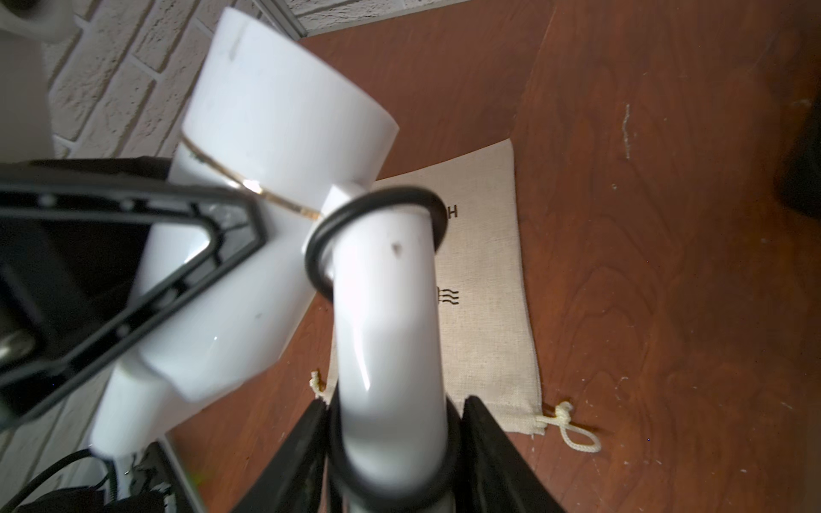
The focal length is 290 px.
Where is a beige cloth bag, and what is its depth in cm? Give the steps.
Pixel: (488, 353)
Edges: (442, 162), (528, 433)
Apparent size = sqrt((528 - 442)^2 + (433 - 162)^2) = 284 px
True size: about 25.3 cm
Depth = focal length * true size / apparent size = 290 * 25.3 / 284 = 25.8 cm
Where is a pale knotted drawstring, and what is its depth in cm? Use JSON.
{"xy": [560, 421], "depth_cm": 21.0}
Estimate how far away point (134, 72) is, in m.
0.474
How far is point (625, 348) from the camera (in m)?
0.206
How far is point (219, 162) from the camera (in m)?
0.078
